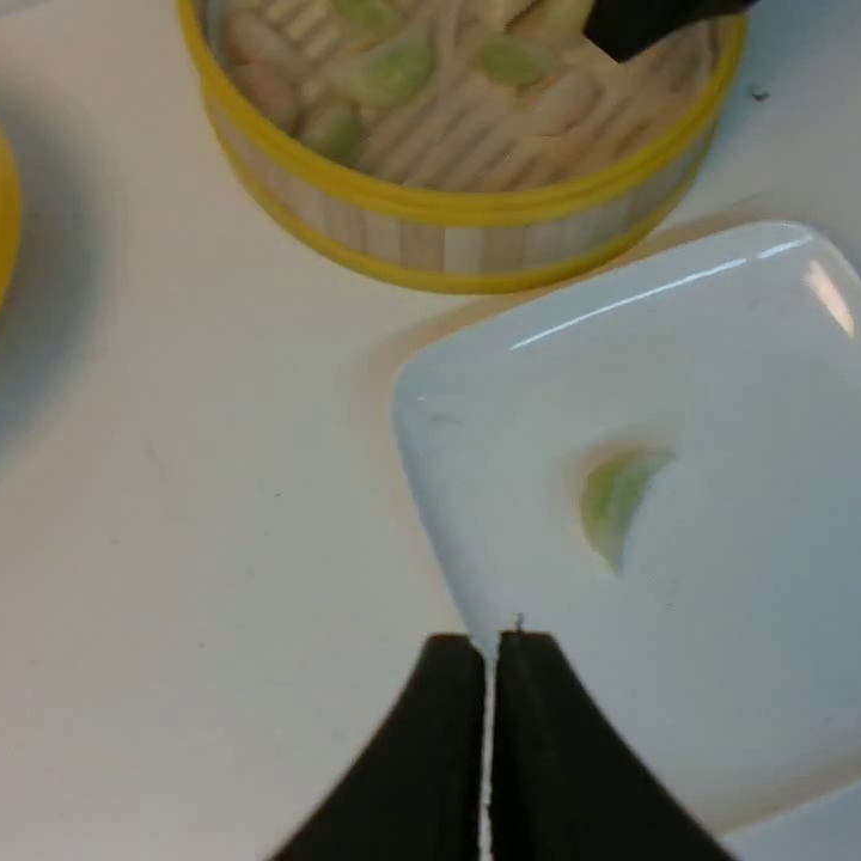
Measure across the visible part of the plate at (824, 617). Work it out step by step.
True span ≈ 24.2 cm
Edge pixels: (598, 277), (851, 782)
Span in pixels = √((851 − 598)² + (782 − 277)²) = 565 px
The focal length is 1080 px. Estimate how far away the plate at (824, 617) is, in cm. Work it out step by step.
Depth = focal length × true span / span in pixels = 1080 × 24.2 / 565 = 46.3 cm
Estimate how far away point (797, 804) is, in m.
0.430
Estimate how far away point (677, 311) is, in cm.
51.0
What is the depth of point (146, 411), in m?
0.480
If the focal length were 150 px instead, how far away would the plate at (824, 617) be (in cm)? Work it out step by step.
Depth = focal length × true span / span in pixels = 150 × 24.2 / 565 = 6.4 cm
